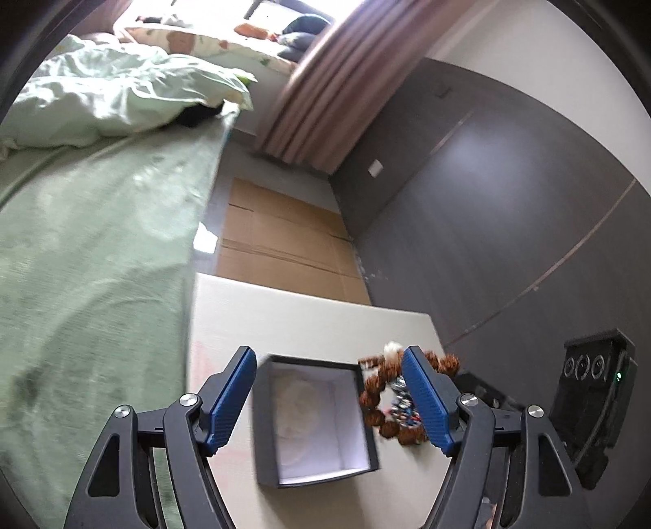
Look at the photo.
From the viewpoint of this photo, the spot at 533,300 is 21.0 inches away.
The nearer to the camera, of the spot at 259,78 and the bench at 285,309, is the bench at 285,309.
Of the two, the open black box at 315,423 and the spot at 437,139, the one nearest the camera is the open black box at 315,423.
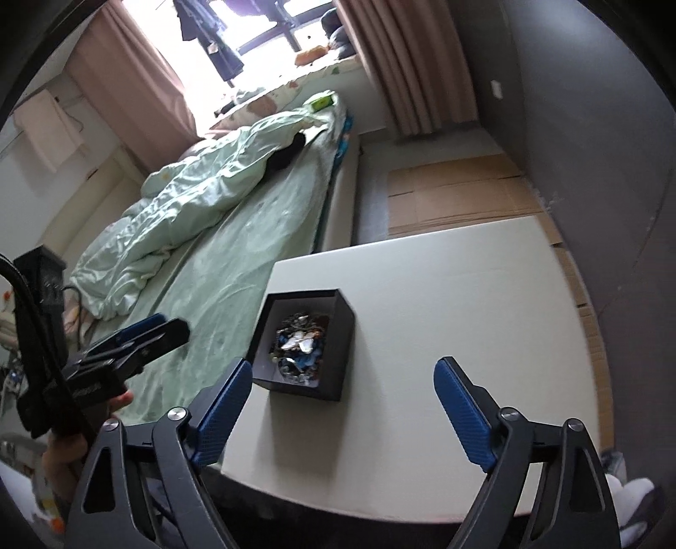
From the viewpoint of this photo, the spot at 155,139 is 54.0 inches away.
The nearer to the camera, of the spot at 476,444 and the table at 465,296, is the spot at 476,444.
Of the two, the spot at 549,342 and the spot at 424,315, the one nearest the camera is the spot at 549,342.
